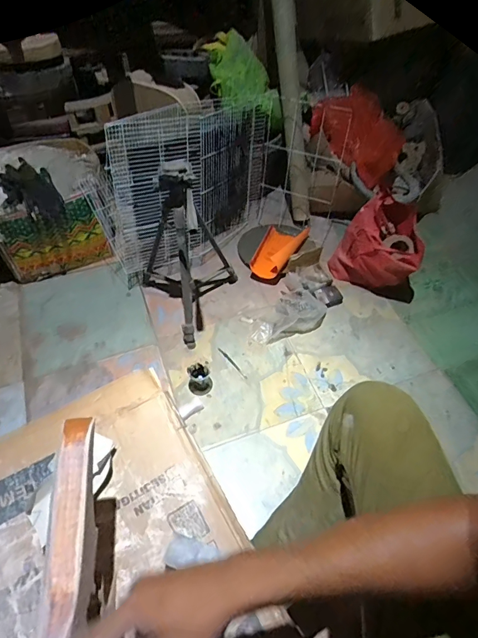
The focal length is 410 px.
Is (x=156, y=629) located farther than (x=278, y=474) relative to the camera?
No

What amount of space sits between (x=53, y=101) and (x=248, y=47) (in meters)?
0.71

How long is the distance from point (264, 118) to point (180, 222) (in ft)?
1.92

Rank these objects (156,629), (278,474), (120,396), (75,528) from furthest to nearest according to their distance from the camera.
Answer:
1. (278,474)
2. (120,396)
3. (75,528)
4. (156,629)

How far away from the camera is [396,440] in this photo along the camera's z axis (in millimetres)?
505

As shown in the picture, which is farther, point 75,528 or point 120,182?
point 120,182

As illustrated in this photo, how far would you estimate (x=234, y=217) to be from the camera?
4.949 feet

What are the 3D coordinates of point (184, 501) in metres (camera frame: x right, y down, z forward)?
(-0.084, 0.280, 0.631)

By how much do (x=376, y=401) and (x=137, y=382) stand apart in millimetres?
420

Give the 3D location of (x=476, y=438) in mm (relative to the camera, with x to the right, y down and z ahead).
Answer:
(656, 331, 1140)

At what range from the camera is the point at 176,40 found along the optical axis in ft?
4.93

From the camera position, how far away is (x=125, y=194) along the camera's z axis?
1.18m

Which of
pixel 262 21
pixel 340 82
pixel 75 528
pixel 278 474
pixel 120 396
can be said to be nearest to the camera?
pixel 75 528

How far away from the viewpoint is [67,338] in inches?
51.83

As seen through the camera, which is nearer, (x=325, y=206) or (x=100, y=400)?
(x=100, y=400)

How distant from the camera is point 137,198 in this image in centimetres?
119.9

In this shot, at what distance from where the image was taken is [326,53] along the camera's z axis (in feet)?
5.45

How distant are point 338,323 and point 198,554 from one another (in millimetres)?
929

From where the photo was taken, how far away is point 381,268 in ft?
4.34

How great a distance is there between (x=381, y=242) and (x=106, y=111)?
3.304 feet

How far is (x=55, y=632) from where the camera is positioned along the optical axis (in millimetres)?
358

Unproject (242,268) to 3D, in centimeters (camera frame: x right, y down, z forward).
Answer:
(1.1, -17.9, 146.5)

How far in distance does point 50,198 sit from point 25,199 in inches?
2.80
